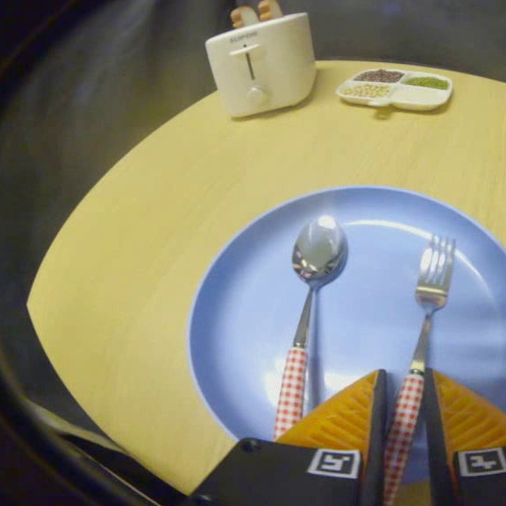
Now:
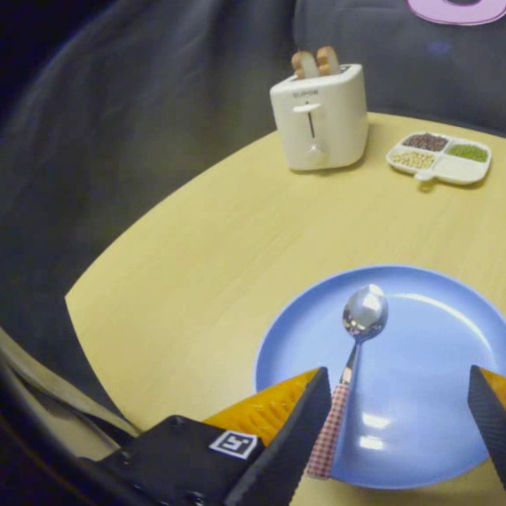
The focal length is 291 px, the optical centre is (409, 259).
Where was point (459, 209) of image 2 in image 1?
[422, 132]
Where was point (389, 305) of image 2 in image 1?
[348, 237]
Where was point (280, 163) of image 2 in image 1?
[220, 116]
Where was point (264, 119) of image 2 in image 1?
[205, 81]
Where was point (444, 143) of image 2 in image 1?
[400, 76]
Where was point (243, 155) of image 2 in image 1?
[185, 116]
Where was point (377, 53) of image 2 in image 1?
[326, 6]
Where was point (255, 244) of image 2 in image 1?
[194, 195]
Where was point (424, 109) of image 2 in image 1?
[379, 54]
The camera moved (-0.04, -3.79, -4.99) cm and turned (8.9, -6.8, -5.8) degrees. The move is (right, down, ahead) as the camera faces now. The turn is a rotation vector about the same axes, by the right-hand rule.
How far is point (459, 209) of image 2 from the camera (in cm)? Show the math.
Same point in image 1: (422, 132)
Lens distortion: too large to triangulate
Estimated depth ≈ 37.3 cm
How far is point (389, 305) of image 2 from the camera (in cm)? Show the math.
Same point in image 1: (348, 237)
Lens distortion: too large to triangulate
Estimated depth ≈ 26.3 cm
